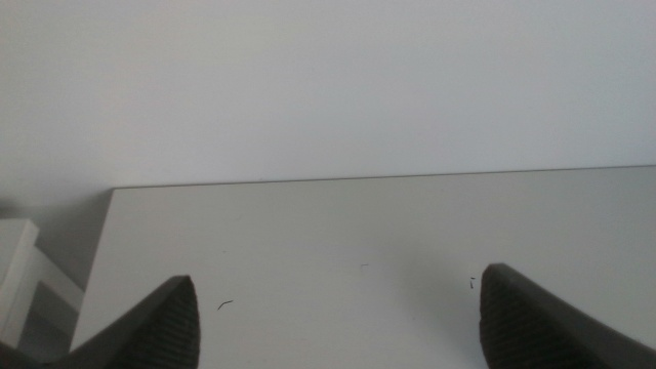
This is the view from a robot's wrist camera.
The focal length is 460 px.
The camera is 456 mm above the tabletop.
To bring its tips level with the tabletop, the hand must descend 344 mm.
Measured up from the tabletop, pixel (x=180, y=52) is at 195 mm.
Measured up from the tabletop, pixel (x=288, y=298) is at 0 mm.
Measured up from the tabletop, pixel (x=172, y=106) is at 132 mm.
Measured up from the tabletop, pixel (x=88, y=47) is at 203 mm.
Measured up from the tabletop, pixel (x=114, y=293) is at 0 mm.
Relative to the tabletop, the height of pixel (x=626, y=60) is 175 mm.
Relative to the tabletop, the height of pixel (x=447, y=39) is 201 mm.
